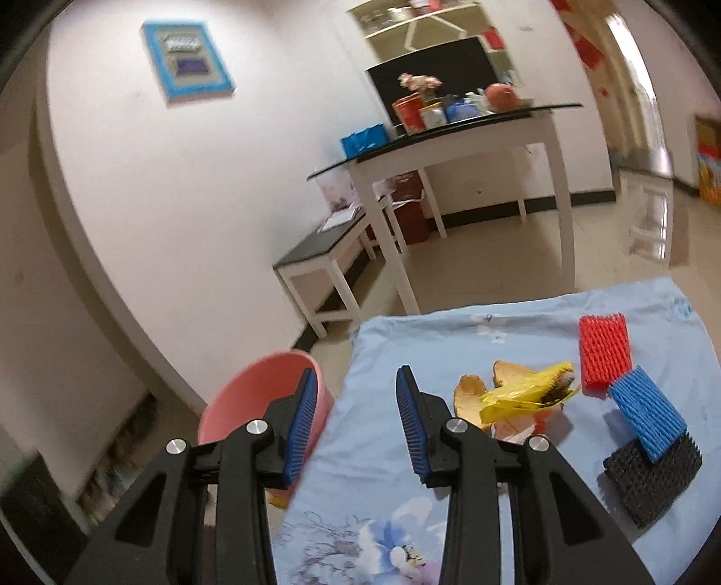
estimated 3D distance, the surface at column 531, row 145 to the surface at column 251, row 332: 78.6 in
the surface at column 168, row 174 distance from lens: 30.2 in
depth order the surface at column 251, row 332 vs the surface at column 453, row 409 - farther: The surface at column 251, row 332
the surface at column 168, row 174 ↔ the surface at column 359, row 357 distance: 38.7 in
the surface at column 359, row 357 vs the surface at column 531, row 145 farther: The surface at column 531, row 145
